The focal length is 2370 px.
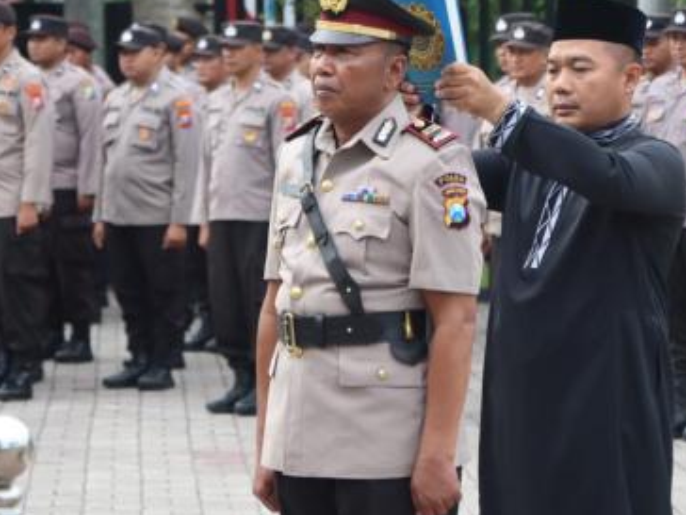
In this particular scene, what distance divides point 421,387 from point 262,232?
7571mm

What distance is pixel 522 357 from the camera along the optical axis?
567cm

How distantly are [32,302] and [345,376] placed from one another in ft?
27.0

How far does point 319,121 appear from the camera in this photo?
5864 mm

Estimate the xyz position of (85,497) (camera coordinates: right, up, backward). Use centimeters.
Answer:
(-112, -105, -1039)

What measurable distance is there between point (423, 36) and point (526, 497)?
112 cm

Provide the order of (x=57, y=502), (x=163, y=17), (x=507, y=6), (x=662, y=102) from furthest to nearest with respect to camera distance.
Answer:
(x=163, y=17) > (x=507, y=6) > (x=662, y=102) > (x=57, y=502)

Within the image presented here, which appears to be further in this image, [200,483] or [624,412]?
[200,483]

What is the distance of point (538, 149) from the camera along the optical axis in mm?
5402

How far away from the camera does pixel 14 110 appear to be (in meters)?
13.3

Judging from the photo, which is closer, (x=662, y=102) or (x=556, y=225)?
(x=556, y=225)

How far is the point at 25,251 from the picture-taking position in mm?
13417

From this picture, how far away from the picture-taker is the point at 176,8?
23294mm

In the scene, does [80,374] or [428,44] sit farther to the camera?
[80,374]

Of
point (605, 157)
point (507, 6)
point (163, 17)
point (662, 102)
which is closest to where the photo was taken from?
point (605, 157)

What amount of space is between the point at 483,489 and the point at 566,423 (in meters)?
0.27

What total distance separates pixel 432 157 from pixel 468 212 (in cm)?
15

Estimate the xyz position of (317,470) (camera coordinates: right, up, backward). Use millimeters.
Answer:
(-59, -496, -5525)

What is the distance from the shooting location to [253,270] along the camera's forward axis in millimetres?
13009

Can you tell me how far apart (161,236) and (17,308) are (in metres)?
1.04

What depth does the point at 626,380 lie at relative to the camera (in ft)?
18.7

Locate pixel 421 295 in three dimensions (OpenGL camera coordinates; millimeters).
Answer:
(183, -88, -5544)

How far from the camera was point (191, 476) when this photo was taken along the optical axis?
11.0 m
